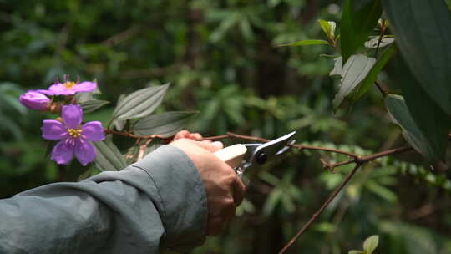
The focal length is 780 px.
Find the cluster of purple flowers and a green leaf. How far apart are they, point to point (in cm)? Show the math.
Cluster of purple flowers: at (68, 124), depth ≈ 112.8 cm
Green leaf: at (424, 113), depth ≈ 82.1 cm
Difference across the image ≈ 43.4 cm
Depth difference = 112.8 − 82.1 = 30.7 cm
Straight-line distance = √(difference across the image² + depth difference²) = √(43.4² + 30.7²) = 53.2 cm
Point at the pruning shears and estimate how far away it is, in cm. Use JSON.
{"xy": [254, 153], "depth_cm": 109.3}
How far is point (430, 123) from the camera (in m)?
0.82
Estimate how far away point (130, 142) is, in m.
1.19
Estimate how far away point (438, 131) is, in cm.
82.1
